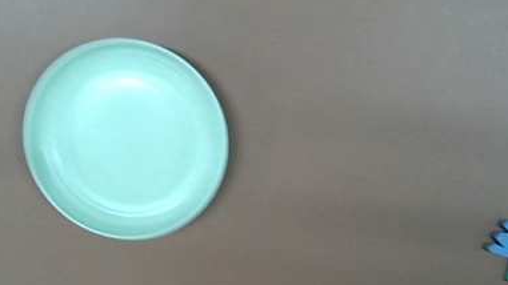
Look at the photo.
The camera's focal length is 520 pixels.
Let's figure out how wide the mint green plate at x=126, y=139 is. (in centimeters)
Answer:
20.1 cm.
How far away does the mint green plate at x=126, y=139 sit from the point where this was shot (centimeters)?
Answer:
52.8 cm.
